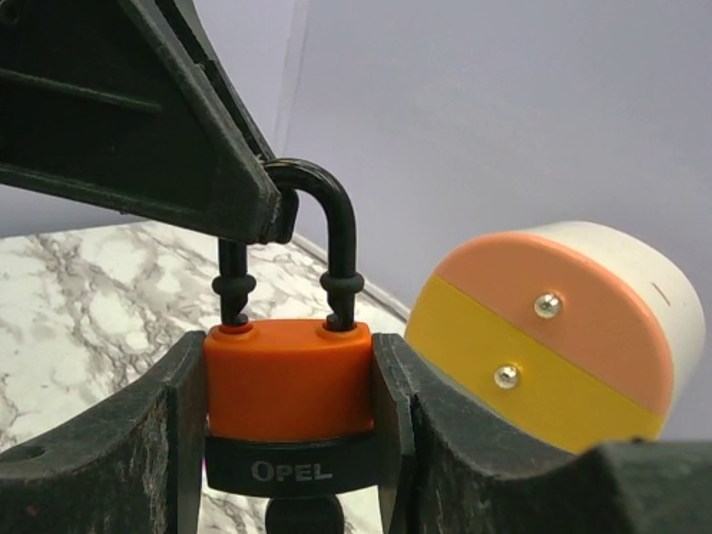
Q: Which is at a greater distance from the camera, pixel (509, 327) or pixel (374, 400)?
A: pixel (509, 327)
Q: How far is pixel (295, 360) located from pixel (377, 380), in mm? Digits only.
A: 20
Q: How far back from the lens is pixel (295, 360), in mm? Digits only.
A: 133
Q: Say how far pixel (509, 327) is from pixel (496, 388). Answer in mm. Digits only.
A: 58
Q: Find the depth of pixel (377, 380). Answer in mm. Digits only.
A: 131
